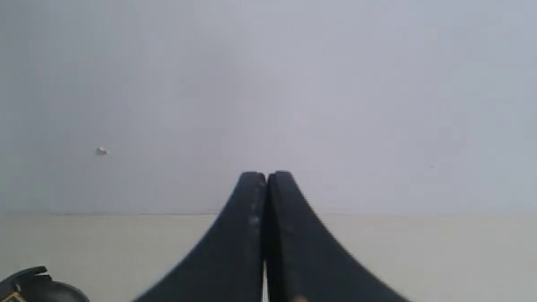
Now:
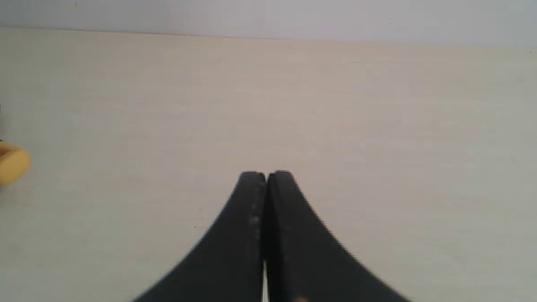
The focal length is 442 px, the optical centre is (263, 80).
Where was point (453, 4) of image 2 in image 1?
[514, 173]
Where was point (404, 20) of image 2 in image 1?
[466, 190]
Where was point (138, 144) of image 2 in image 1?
out of view
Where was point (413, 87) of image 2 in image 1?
[488, 270]
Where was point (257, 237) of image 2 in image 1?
on the gripper
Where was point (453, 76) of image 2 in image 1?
[529, 253]
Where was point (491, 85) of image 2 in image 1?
out of view
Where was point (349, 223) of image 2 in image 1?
out of view
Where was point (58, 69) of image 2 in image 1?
[142, 264]
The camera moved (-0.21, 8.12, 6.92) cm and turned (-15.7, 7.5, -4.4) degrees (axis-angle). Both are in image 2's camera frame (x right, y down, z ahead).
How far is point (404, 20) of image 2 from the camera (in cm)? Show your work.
In image 1: (466, 190)
Lens distortion: small
With the camera's turn undone = (466, 190) rotated by (15.7, -7.5, 4.4) degrees = (390, 76)
Shift in y = 76 - 20 = 56 px
Pixels from centre = 76 - 80 = -4 px
Depth = (focal length * move down - pixels from centre * move ahead) / shift = (442 * 8.12 - (-4) * 6.92) / 56 = (3589.04 - (-27.68)) / 56 = 3616.72 / 56 = 64.6 cm
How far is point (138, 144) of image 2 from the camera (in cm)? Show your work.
In image 1: out of view, so can't triangulate
Depth: about 45.5 cm
